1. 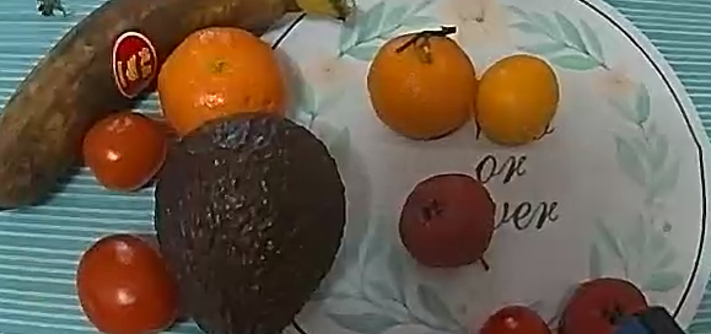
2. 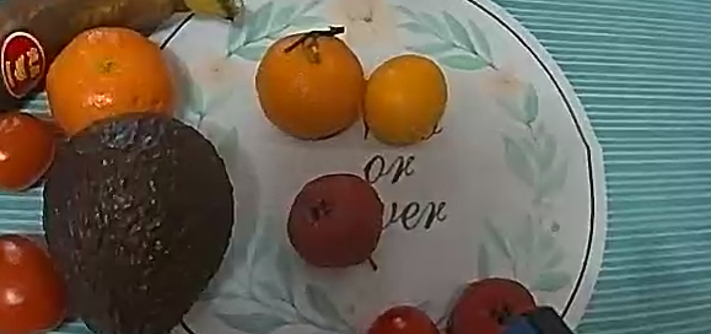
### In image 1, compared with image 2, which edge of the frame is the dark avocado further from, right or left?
Left.

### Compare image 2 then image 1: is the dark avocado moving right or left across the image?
Right.

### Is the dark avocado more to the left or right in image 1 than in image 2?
Right.

